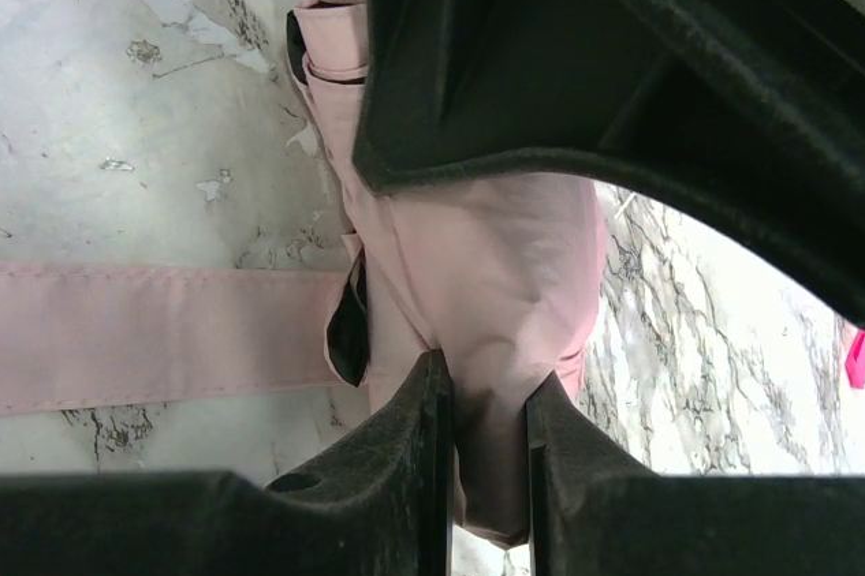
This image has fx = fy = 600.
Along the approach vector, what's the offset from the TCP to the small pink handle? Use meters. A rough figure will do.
The forward offset of the small pink handle from the gripper's fingertips along the gripper's pointing direction is 0.14m.

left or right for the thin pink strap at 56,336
Relative to the end effector, the thin pink strap at 56,336 falls on the left.

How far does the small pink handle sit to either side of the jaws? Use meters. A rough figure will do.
The sideways correction needed to align the end effector with the small pink handle is 0.24m to the right.

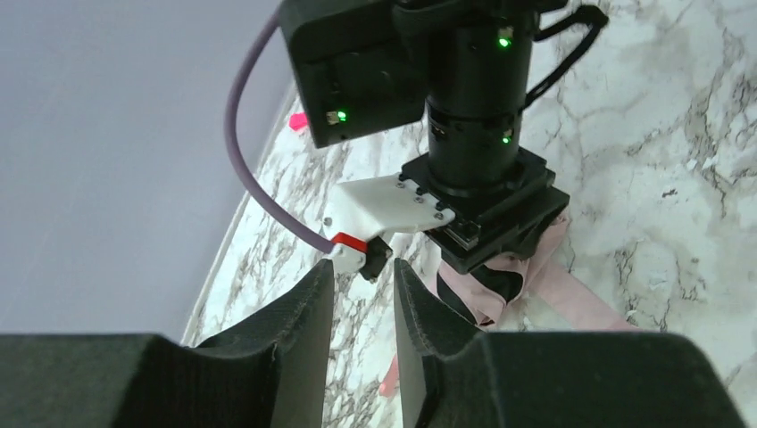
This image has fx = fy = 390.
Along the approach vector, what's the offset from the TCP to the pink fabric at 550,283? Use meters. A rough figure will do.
The forward offset of the pink fabric at 550,283 from the gripper's fingertips along the gripper's pointing direction is 0.08m.

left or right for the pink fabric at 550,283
Relative to the end effector, the pink fabric at 550,283 falls on the right.

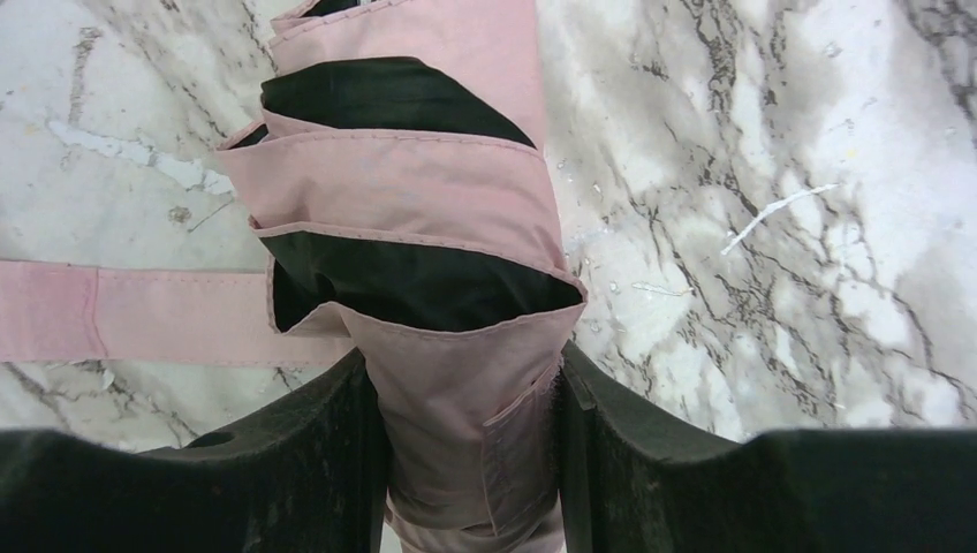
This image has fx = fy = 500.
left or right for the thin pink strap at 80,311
Relative to the end effector, the thin pink strap at 80,311 falls on the left.

